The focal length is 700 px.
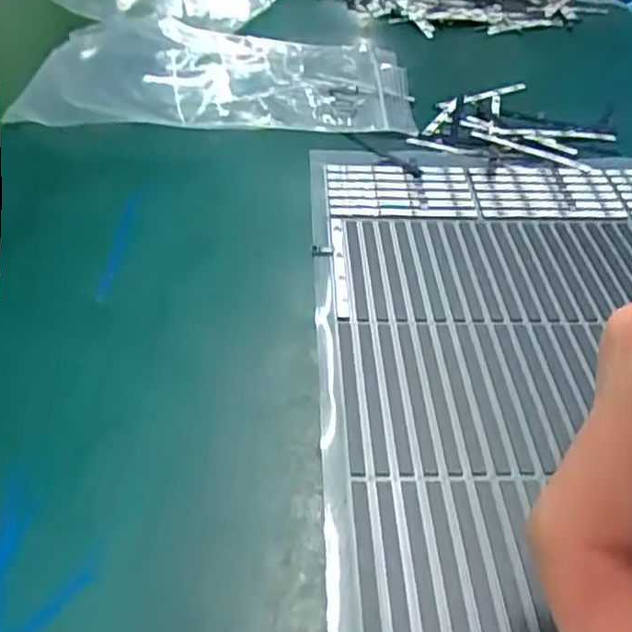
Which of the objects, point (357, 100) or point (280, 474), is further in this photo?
point (357, 100)

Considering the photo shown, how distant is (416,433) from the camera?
0.20m

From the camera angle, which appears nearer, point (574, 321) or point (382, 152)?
point (574, 321)

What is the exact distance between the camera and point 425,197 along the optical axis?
29.3cm

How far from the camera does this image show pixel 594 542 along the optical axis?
13.0 centimetres

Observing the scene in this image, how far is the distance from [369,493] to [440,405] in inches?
1.56

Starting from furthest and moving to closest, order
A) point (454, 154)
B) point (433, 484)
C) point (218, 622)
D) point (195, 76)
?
point (195, 76)
point (454, 154)
point (433, 484)
point (218, 622)

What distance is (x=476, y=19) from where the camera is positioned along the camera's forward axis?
1.543 feet

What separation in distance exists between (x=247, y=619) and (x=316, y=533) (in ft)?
0.08

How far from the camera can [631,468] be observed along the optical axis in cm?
12.6

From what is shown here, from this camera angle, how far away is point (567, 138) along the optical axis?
1.118ft

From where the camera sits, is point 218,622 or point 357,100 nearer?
point 218,622

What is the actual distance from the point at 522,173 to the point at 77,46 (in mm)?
249

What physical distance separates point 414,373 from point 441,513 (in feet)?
0.17

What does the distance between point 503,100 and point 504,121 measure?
0.03 meters

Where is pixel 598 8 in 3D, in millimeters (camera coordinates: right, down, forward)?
(209, -227, 509)

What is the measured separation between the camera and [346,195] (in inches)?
11.54

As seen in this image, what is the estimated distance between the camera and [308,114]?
0.34m

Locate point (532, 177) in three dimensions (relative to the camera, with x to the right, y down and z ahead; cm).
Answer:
(9.7, -6.2, 30.9)

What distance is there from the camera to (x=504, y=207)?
29.0 centimetres

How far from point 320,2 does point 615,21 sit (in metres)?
0.22

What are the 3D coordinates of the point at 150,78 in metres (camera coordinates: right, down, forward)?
(-0.081, -0.117, 0.342)

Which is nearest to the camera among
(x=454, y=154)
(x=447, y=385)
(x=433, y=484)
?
(x=433, y=484)
